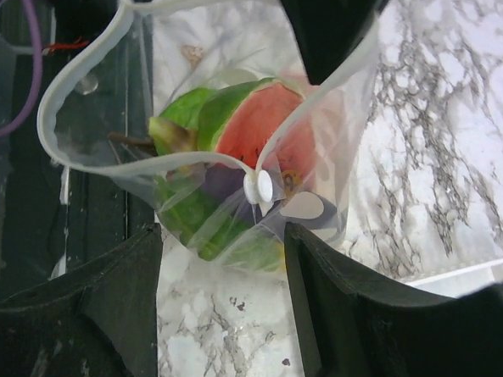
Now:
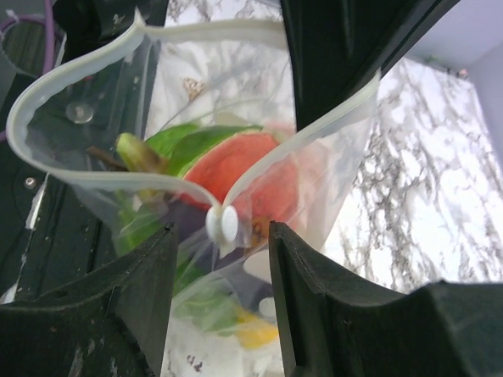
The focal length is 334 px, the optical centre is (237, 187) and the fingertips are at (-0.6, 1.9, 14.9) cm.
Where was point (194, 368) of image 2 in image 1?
[238, 308]
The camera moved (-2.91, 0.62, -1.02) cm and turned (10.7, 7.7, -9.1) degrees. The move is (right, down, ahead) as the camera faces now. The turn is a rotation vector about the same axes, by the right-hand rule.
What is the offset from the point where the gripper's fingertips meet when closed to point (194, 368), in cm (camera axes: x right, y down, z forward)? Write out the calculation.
In image 1: (238, 308)
Lens distortion: small
With the camera's turn undone = (238, 308) rotated by (-10.7, -7.7, 9.1) degrees = (164, 381)
Disparity in x = 164 − 194 = -30 px
Pixels from centre = 164 − 237 = -73 px
Depth = (focal length × move right − pixels from centre × move ahead) / disparity = (334 × (-2.91) − (-73) × (-1.02)) / (-30) = (-971.94 − 74.46) / (-30) = -1046.4 / (-30) = 34.9 cm
Right of the camera ≈ -4.6 cm
Down from the camera ≈ 19.2 cm
Offset = (right, down, depth) − fingertips = (-4.6, 19.2, 34.9) − (-0.6, 1.9, 14.9) = (-4.0, 17.3, 20.0) cm
Would closing now pinch that exact spot? no
